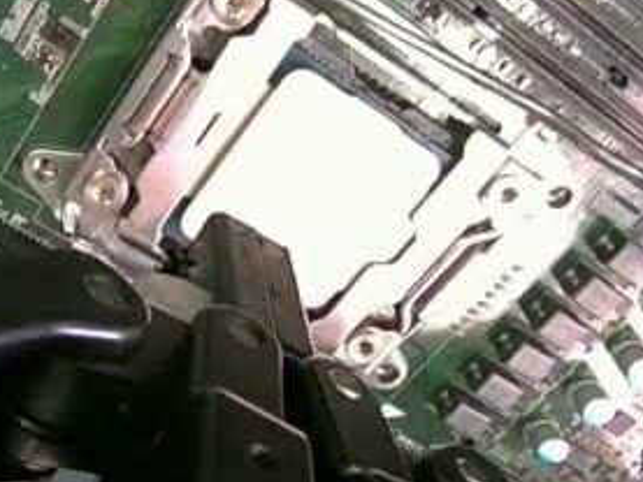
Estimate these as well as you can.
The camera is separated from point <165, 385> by 4.3 inches.
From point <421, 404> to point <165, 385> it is 5.2 inches.
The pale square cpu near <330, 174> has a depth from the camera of 7.5 inches.
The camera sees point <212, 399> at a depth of 3.8 inches.
